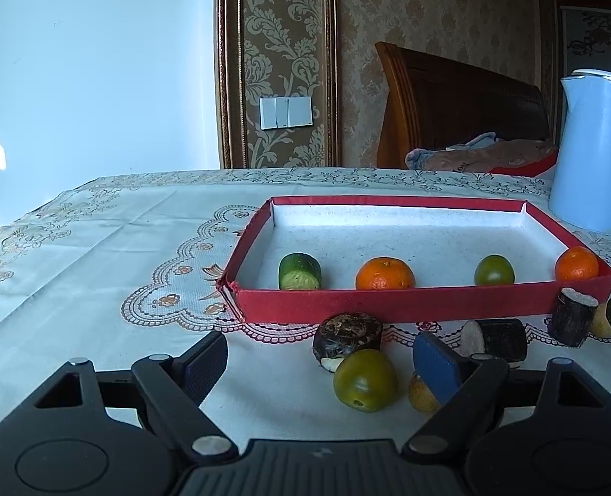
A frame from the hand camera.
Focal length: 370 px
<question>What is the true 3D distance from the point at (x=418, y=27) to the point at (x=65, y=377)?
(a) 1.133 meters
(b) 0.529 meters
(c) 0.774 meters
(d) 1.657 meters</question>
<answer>(d)</answer>
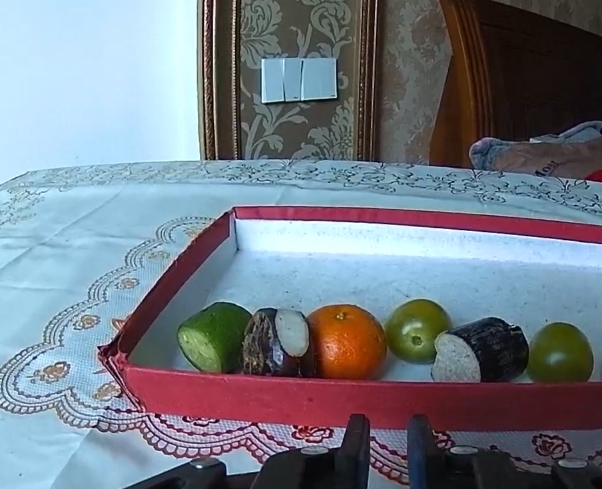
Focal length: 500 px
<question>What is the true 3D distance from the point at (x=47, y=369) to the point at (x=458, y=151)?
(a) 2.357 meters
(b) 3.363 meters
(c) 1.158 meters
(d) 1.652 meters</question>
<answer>(c)</answer>
